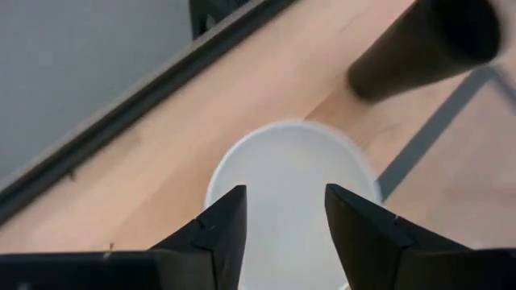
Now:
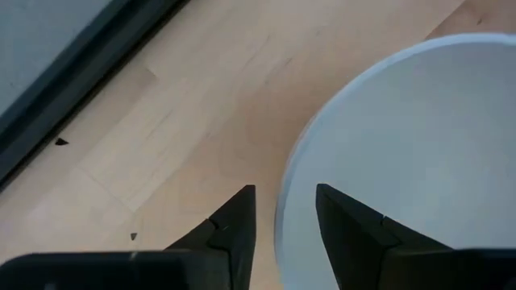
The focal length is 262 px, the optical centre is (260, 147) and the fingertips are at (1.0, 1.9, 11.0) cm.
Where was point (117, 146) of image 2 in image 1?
[109, 183]
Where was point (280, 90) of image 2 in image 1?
[218, 152]
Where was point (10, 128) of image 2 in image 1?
[46, 165]
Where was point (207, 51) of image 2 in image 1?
[177, 126]
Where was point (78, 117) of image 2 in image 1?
[88, 162]
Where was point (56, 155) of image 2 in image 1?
[66, 188]
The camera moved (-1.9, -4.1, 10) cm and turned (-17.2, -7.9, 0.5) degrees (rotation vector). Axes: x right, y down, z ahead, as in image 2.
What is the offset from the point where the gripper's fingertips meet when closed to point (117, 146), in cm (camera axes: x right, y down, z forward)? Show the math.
Match in image 1: (109, 183)
Lens distortion: small
Without the rotation = (109, 183) rotated by (17.2, 7.9, -0.5) degrees = (154, 105)
Parallax in y = 105 − 146 = -41 px
Pixels from centre = 105 − 147 = -42 px
Depth = (focal length × move down − pixels from centre × move ahead) / parallax = (262 × (-4.1) − (-42) × 10) / (-41) = (-1074.2 − (-420)) / (-41) = -654.2 / (-41) = 16.0 cm
Right of the camera = (x − centre x) × depth / focal length = (117 − 260) × 16.0 / 262 = -8.7 cm
Down from the camera = (y − centre y) × depth / focal length = (146 − 147) × 16.0 / 262 = -0.1 cm
Offset = (right, down, depth) − fingertips = (-8.7, -0.1, 16.0) − (1.0, 1.9, 11.0) = (-9.7, -2.0, 5.0) cm
Would closing now pinch that exact spot? no
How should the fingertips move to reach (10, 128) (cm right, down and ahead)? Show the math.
Match in image 1: (46, 165)
Lens distortion: small
Without the rotation = (46, 165) rotated by (17.2, 7.9, -0.5) degrees = (96, 89)
Parallax in x = 96 − 10 = 86 px
Pixels from centre = 96 − 260 = -164 px
Depth = (focal length × move right − pixels from centre × move ahead) / parallax = (262 × (-1.9) − (-164) × 10) / 86 = (-497.8 − (-1640)) / 86 = 1142.2 / 86 = 13.3 cm
Right of the camera = (x − centre x) × depth / focal length = (10 − 260) × 13.3 / 262 = -12.7 cm
Down from the camera = (y − centre y) × depth / focal length = (128 − 147) × 13.3 / 262 = -1.0 cm
Offset = (right, down, depth) − fingertips = (-12.7, -1.0, 13.3) − (1.0, 1.9, 11.0) = (-13.7, -2.9, 2.3) cm
Would closing now pinch that exact spot? no
